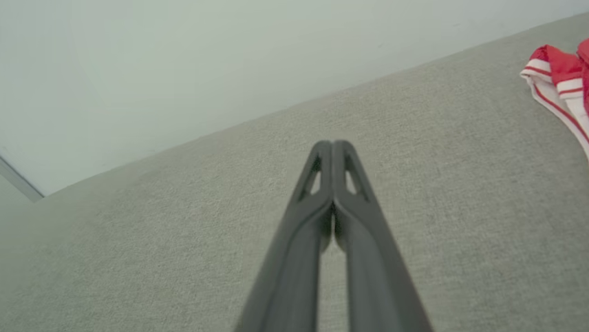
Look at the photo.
Query: how far point (588, 105) from point (122, 261)
a: 23.9 cm b: 41.7 cm c: 72.6 cm
Result: b
Query: How far does the camera sit from point (122, 261)?
a: 64.7 cm b: 19.3 cm c: 35.3 cm
Result: c
Query: How far off is point (588, 105) from whoever took this picture?
a: 13.1 cm b: 31.1 cm c: 20.2 cm
Result: c
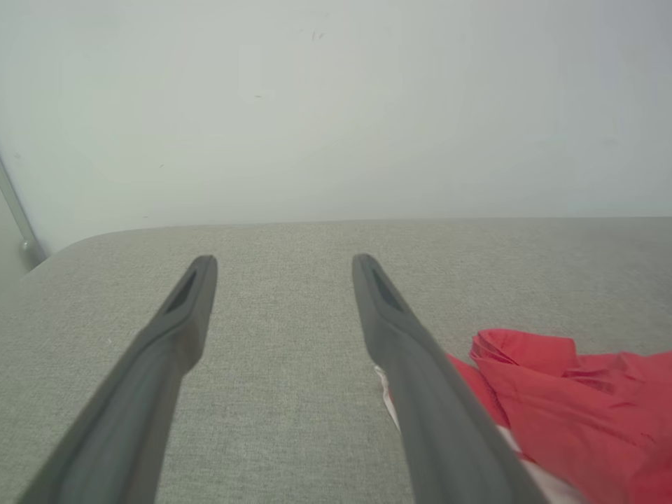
Query: how far point (145, 267) from point (656, 126)
a: 48.3 cm b: 89.5 cm c: 26.1 cm d: 14.1 cm
Result: b
Query: How far does the camera sit from point (101, 54)?
a: 27.2 cm b: 54.8 cm c: 110.5 cm
Result: b
Query: How far off is point (224, 235) from whoever took this picture?
a: 21.5 cm b: 46.9 cm
Result: b
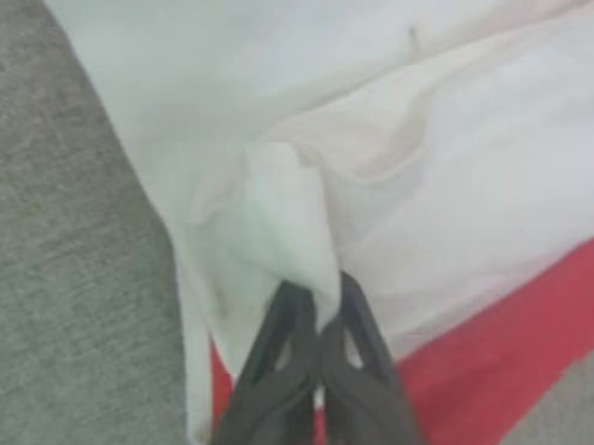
Query: how far point (121, 282) from point (525, 234)
a: 5.0 cm b: 1.8 cm c: 8.2 cm d: 3.0 cm
Result: c
Query: How far does the camera sit from point (525, 234)?
a: 12.3 cm b: 19.4 cm
Result: a
Query: How far off is point (67, 285) from whoever took this picture?
a: 11.0 cm b: 6.4 cm c: 32.9 cm d: 19.1 cm
Result: a
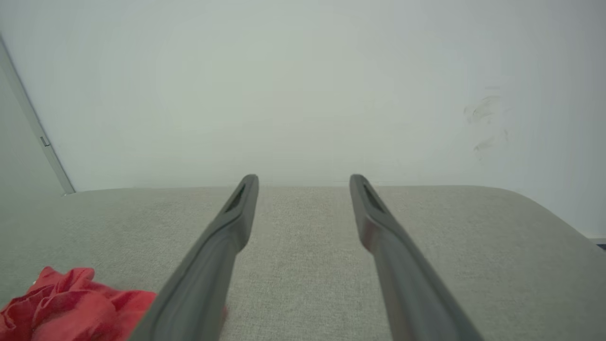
Query: how far point (217, 202) from point (282, 289)
a: 50.6 cm b: 12.1 cm c: 24.7 cm
Result: c
Query: How far does the camera sit from point (219, 85)?
a: 36.0 cm b: 111.7 cm c: 20.4 cm d: 63.4 cm
Result: d
Query: How far off is point (217, 202) from whoever took this picture?
a: 29.6 cm b: 19.8 cm c: 66.6 cm d: 44.4 cm
Result: d
